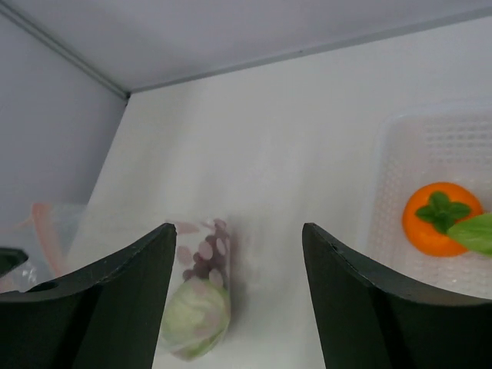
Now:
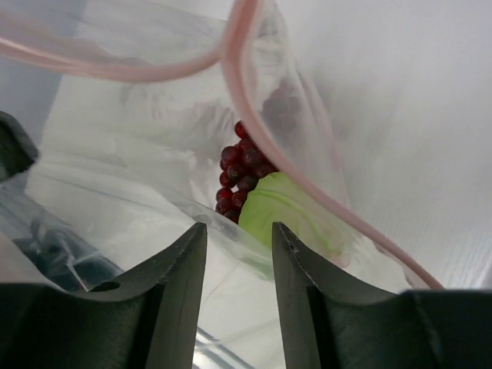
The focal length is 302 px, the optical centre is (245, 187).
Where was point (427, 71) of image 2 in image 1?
[289, 209]
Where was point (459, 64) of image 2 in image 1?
[303, 203]
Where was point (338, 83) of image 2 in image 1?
[244, 221]
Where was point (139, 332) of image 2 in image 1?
on the gripper
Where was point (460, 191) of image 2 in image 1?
hidden
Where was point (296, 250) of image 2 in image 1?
on the gripper
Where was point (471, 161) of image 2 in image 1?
hidden
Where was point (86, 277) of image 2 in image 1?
out of view
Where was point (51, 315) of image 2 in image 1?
on the gripper
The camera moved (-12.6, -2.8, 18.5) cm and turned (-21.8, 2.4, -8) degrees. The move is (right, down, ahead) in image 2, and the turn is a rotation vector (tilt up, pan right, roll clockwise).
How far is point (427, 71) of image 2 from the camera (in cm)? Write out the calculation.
In image 1: (289, 209)
Lens distortion: small
Without the rotation = (289, 209) rotated by (21.8, -2.4, 8) degrees = (282, 97)
Shift in x = 282 − 427 = -145 px
Pixels from centre = 282 − 245 = 37 px
Depth = (focal length × move right − pixels from centre × move ahead) / shift = (302 × (-12.6) − 37 × 18.5) / (-145) = (-3805.2 − 684.5) / (-145) = -4489.7 / (-145) = 31.0 cm
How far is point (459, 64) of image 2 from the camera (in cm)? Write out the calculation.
In image 1: (303, 203)
Lens distortion: small
Without the rotation = (303, 203) rotated by (21.8, -2.4, 8) degrees = (298, 93)
Shift in x = 298 − 459 = -161 px
Pixels from centre = 298 − 245 = 53 px
Depth = (focal length × move right − pixels from centre × move ahead) / shift = (302 × (-12.6) − 53 × 18.5) / (-161) = (-3805.2 − 980.5) / (-161) = -4785.7 / (-161) = 29.7 cm
